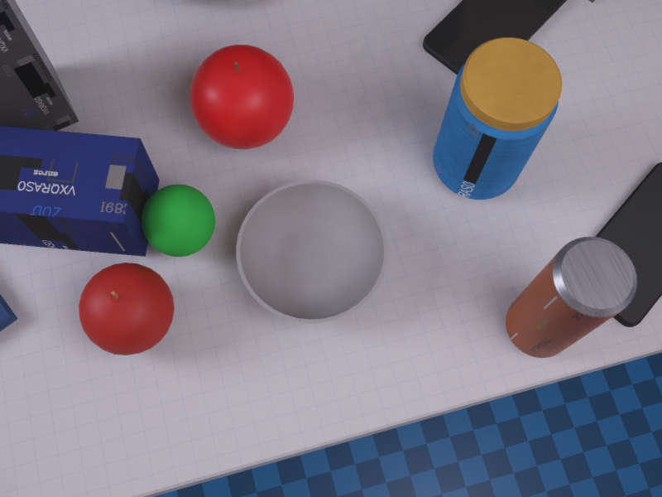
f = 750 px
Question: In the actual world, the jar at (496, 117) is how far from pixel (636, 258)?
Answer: 193 mm

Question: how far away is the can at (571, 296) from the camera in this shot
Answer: 464 mm

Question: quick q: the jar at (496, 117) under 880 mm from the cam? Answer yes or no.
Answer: yes

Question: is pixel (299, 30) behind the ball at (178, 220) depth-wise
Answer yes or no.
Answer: yes

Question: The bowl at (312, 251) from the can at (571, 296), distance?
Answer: 220 mm

